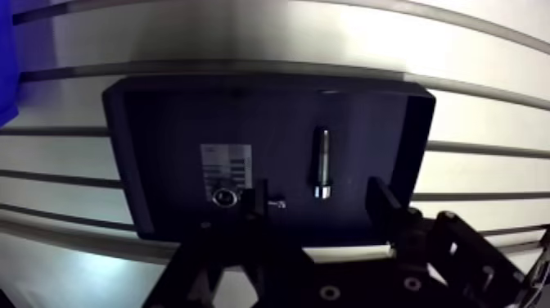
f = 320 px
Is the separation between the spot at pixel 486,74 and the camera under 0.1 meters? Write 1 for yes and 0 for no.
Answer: 0
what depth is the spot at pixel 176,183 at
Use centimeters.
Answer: ~23.6 centimeters
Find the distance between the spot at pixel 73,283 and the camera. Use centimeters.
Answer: ~31.4 centimeters
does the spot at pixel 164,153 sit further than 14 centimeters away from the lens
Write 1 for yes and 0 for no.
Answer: 1
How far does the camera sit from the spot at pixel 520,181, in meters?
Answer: ~0.236 meters
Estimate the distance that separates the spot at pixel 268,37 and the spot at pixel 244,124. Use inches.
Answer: ~2.4 inches
